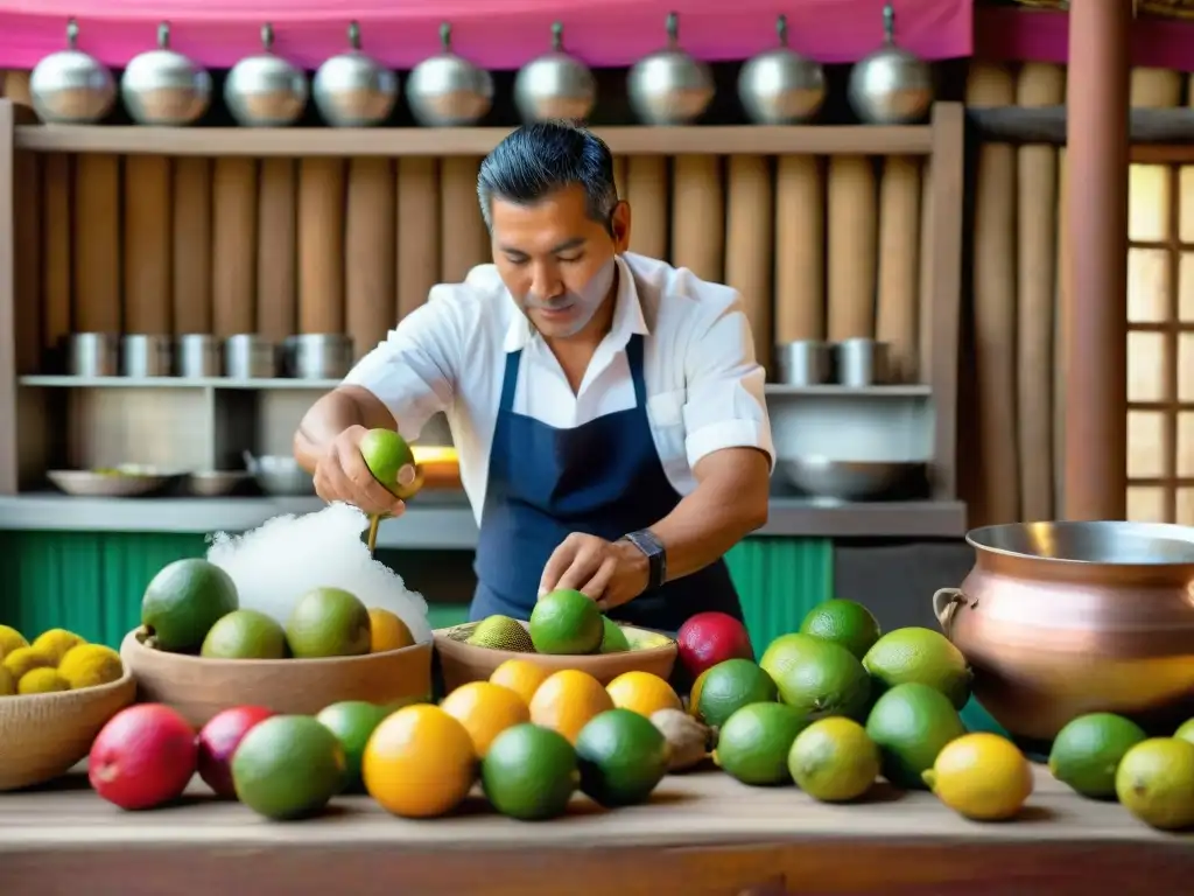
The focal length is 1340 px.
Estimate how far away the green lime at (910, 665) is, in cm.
151.9
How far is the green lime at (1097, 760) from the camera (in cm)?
133.3
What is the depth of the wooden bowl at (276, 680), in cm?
140.7
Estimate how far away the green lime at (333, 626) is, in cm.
142.9
